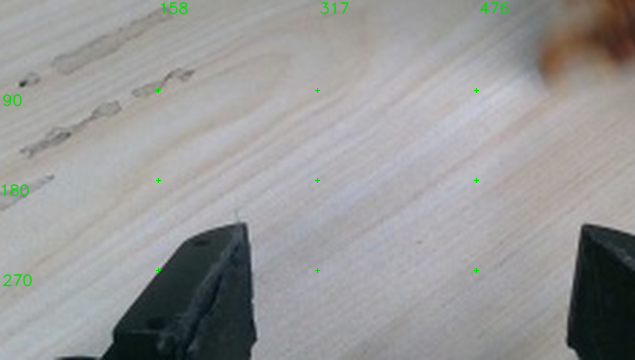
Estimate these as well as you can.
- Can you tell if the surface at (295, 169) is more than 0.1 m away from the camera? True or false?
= true
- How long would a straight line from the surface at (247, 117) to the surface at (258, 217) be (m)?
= 0.033
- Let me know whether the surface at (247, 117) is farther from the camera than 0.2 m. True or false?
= false
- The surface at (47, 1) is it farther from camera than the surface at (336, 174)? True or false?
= true
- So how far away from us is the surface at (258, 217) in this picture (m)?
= 0.155
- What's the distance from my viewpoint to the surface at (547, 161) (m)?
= 0.160
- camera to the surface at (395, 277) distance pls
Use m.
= 0.144
